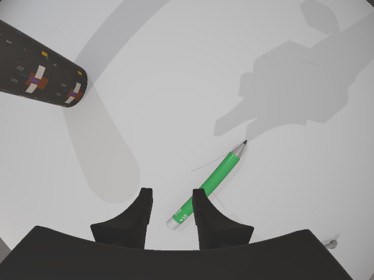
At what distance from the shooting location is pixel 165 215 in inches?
6.18

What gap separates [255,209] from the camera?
152 mm

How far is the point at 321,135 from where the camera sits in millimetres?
147

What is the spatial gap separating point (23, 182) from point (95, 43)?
0.252m

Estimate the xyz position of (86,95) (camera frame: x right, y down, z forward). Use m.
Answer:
(-0.116, -0.052, 0.161)

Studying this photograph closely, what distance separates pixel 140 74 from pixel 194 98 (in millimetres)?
61

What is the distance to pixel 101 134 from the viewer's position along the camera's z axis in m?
0.160

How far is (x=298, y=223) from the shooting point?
14.9cm

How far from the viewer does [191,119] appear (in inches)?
6.09

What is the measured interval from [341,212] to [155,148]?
0.269 metres

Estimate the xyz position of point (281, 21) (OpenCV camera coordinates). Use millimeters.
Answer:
(124, -147, 147)

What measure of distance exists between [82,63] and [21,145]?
0.565 ft

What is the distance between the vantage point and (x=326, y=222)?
0.146 meters

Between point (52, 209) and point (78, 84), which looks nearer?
point (78, 84)

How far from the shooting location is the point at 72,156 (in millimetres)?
162

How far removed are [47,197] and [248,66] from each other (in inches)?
12.13

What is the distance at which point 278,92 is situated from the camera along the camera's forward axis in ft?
0.491

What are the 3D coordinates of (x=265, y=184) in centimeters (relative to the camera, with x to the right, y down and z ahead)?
(8.0, 4.5, 15.1)

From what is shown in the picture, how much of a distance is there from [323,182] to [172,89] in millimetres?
206
